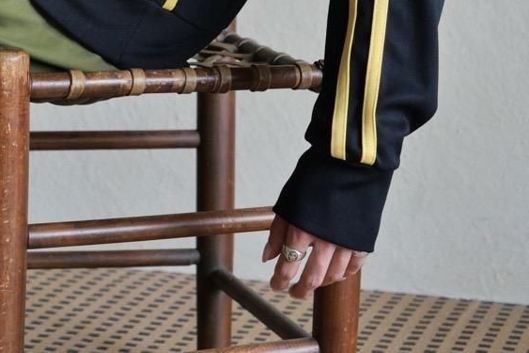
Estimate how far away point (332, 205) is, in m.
1.57
